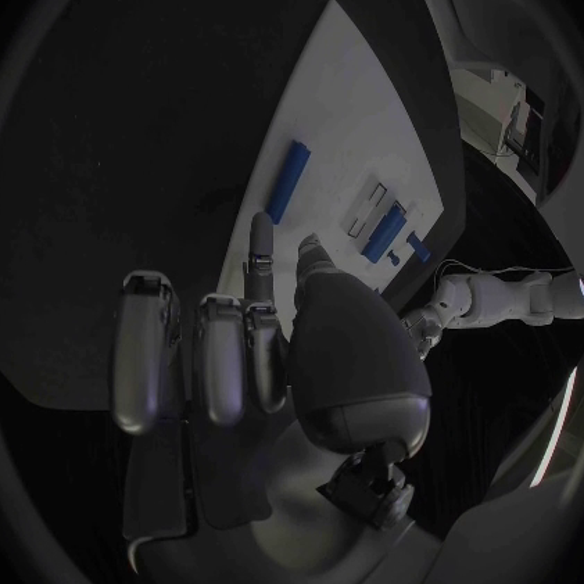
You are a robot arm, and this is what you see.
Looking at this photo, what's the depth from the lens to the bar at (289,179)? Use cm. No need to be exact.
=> Around 12 cm
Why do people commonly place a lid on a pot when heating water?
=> A lid retains heat, so the water comes to the boil more quickly.
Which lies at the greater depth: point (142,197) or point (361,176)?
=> Point (361,176)
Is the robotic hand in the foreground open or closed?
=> It appears open.
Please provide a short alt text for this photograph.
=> A dim wrist-camera view shows a robotic hand above a pale surface with several objects on it.
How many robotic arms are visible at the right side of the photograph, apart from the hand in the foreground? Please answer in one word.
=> One
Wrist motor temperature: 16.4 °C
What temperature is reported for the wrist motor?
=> 16.4 °C
